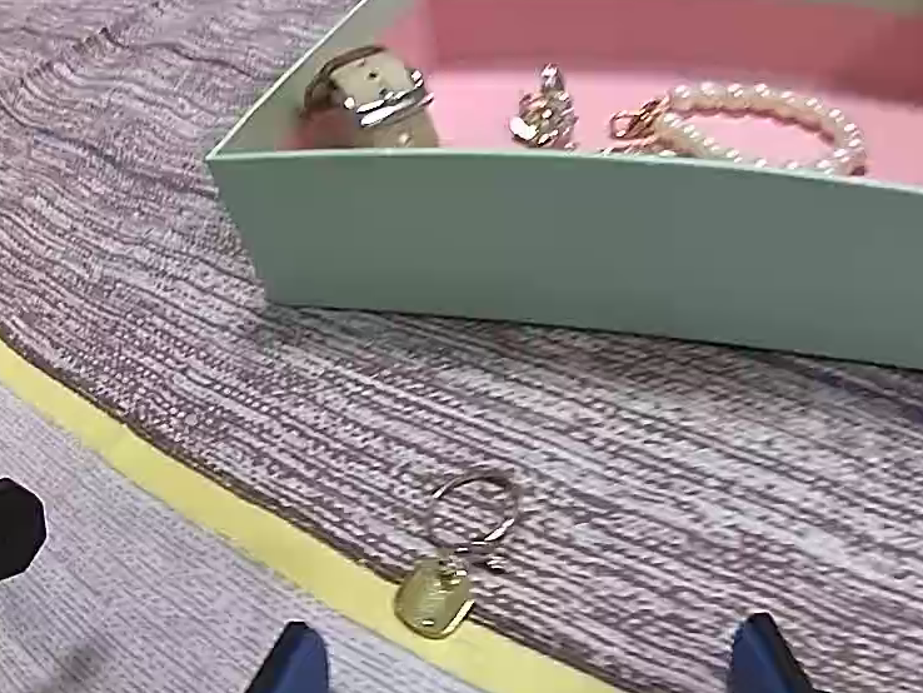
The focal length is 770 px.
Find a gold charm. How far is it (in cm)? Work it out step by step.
Location: (433, 601)
Endpoints: (412, 629), (462, 562)
Apparent size = √((462 - 412)² + (629 - 562)²) = 84 px
Real size ≈ 1.6 cm
Distance from the camera = focal length × real size / apparent size = 770 × 1.6 / 84 = 14.7 cm
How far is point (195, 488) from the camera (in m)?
0.161
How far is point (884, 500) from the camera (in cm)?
14.4
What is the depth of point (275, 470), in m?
0.163
